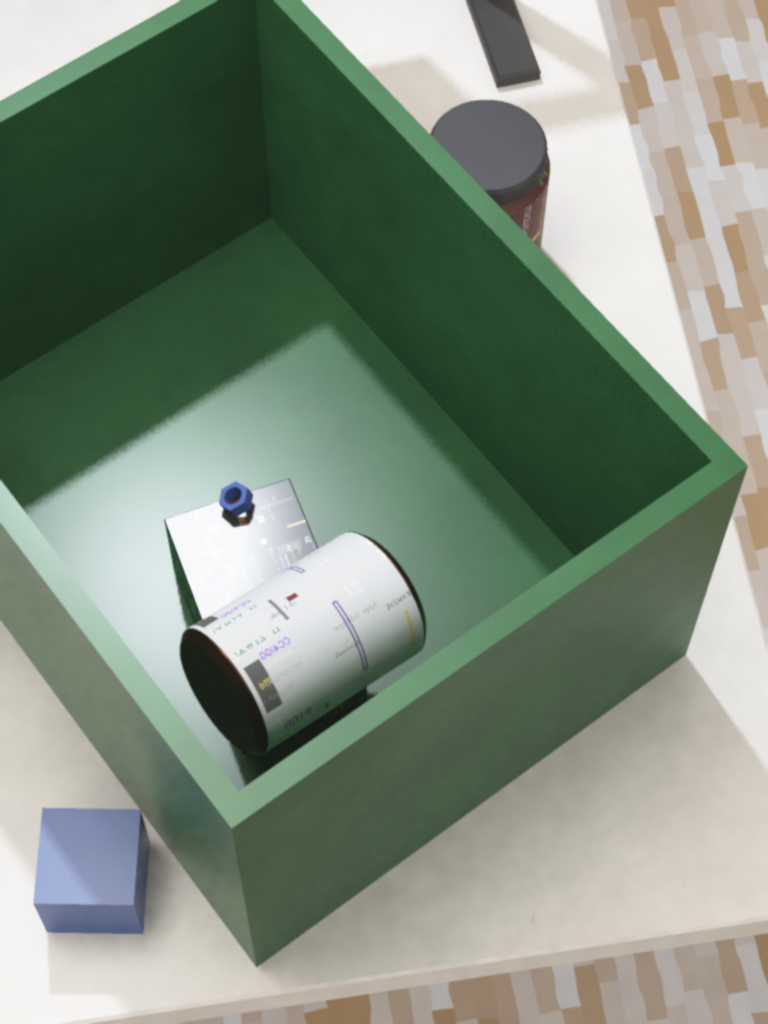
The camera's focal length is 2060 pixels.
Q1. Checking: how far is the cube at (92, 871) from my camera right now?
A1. about 1060 millimetres

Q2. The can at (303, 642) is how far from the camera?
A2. about 1025 millimetres

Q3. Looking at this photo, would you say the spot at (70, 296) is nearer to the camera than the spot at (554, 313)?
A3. no

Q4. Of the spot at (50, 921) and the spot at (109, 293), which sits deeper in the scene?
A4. the spot at (109, 293)

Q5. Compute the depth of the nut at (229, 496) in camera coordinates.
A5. about 1141 millimetres

